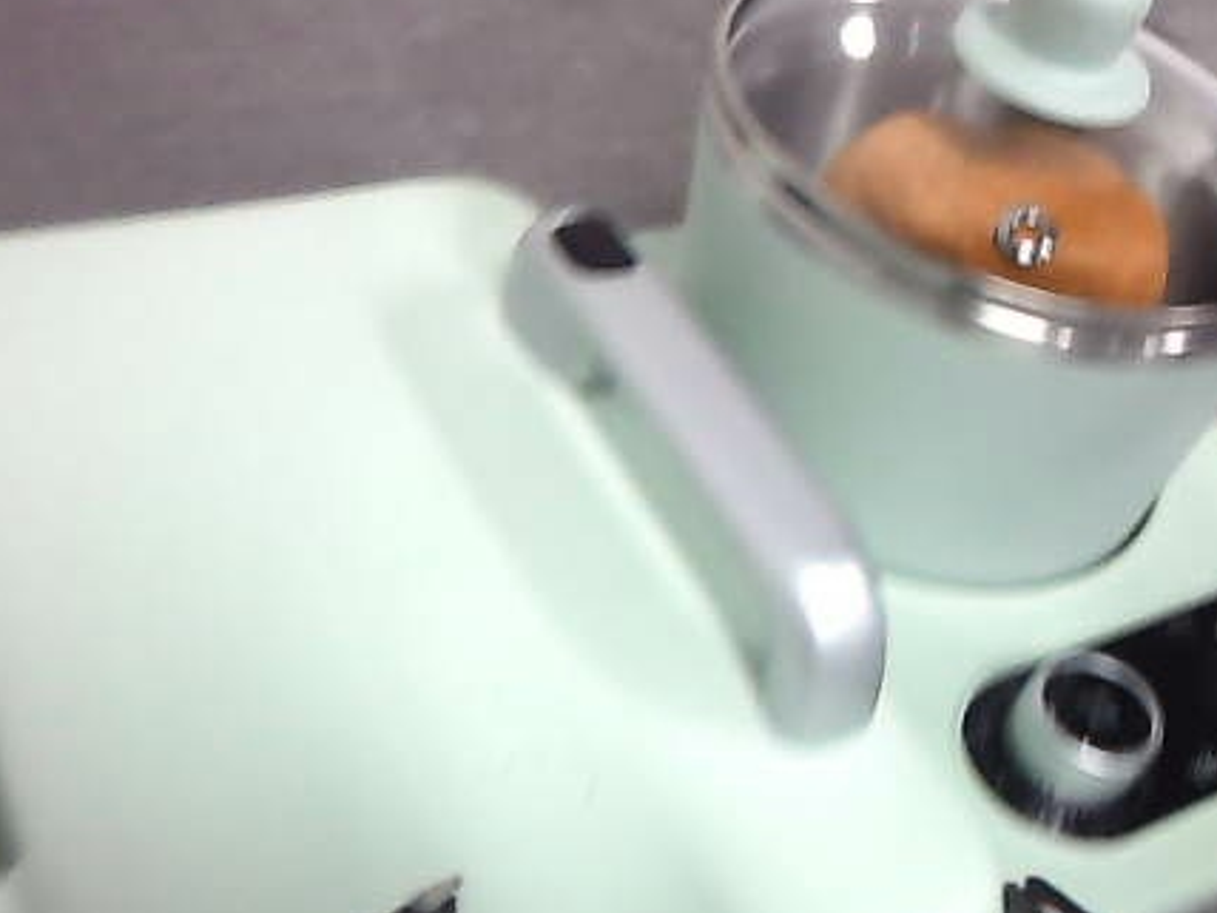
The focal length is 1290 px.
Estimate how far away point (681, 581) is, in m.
0.282
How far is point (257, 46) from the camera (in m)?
0.531
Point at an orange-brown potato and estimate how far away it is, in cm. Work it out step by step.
Position in the image: (996, 209)
Endpoints: (830, 158), (1167, 242)
Size in pixels = √((1167 − 830)² + (242 − 158)²) = 347 px
True size ≈ 8.6 cm
Distance from the camera = focal length × true size / size in pixels = 1290 × 8.6 / 347 = 32.0 cm
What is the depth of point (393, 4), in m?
0.571
